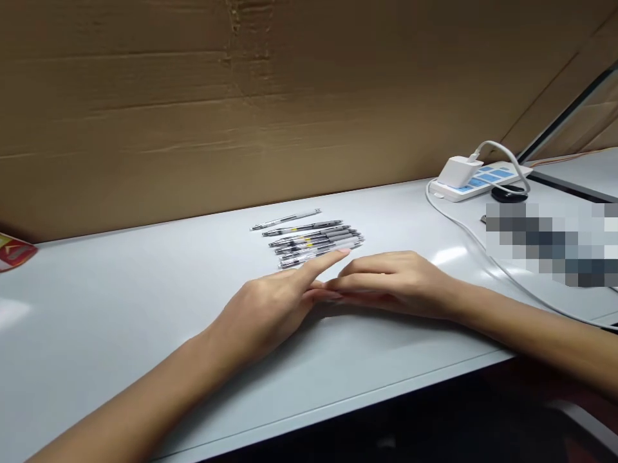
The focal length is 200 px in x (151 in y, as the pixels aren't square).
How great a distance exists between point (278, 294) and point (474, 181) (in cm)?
47.1

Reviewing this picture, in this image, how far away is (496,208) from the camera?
375mm

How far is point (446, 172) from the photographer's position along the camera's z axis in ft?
1.310

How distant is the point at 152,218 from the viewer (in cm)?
37.5

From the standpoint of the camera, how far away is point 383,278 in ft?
0.584

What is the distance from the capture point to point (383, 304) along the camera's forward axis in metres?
0.202

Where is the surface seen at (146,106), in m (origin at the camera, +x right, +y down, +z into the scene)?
(-0.211, -0.217, 0.258)

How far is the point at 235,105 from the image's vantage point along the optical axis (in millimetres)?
285

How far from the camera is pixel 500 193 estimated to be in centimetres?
39.5

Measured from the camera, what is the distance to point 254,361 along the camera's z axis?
16.7 cm

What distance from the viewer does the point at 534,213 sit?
0.355 m

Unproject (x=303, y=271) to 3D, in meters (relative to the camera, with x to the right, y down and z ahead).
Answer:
(-0.005, 0.044, 0.168)

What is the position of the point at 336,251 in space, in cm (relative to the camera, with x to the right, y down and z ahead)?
(2.5, 2.5, 18.7)
